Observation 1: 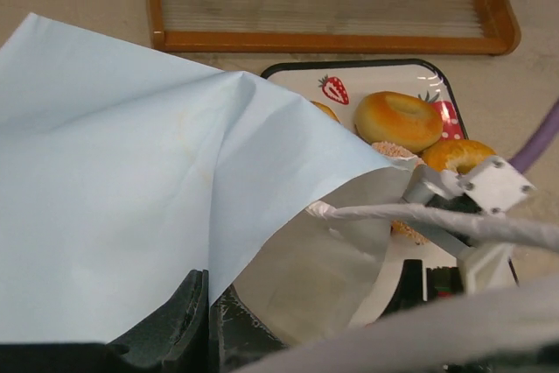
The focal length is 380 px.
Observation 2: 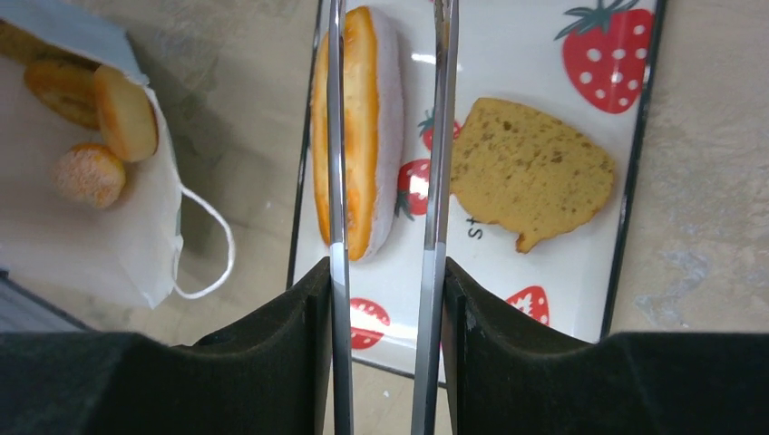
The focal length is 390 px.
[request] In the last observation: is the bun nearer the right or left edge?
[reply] Left.
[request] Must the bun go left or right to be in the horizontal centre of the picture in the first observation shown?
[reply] Left.
